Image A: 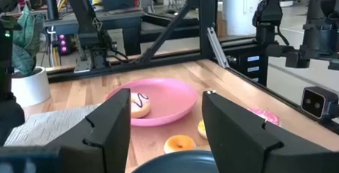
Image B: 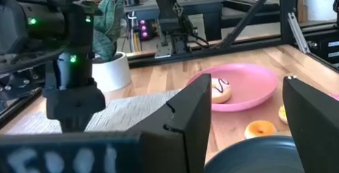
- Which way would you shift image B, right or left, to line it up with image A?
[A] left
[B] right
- [A] left
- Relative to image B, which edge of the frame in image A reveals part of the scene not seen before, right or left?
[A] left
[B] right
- [B] right
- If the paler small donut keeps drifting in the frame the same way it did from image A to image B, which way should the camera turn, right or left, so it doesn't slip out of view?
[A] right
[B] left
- [A] right
